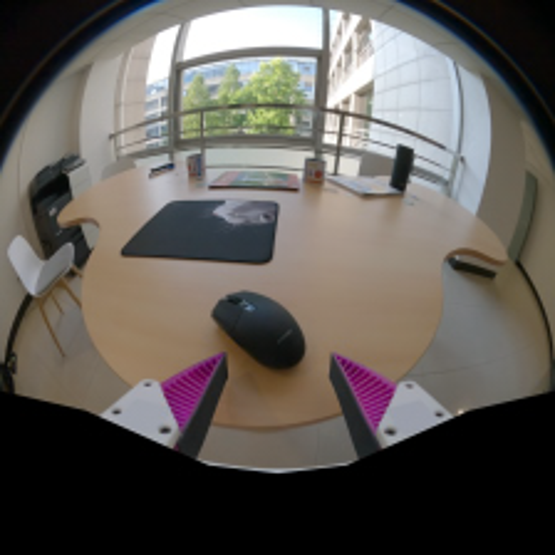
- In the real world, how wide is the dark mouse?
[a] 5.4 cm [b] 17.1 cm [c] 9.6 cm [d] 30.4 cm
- a
